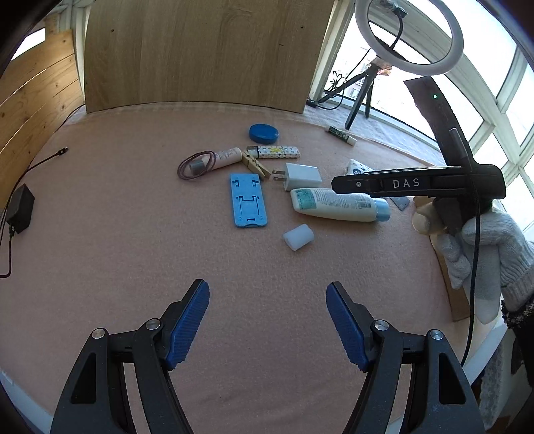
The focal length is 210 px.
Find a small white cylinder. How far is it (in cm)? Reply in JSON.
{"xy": [299, 236], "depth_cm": 22.0}
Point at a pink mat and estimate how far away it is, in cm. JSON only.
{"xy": [117, 234], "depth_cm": 18.5}
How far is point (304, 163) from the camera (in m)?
0.309
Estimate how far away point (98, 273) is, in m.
0.157
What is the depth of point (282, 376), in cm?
14.9
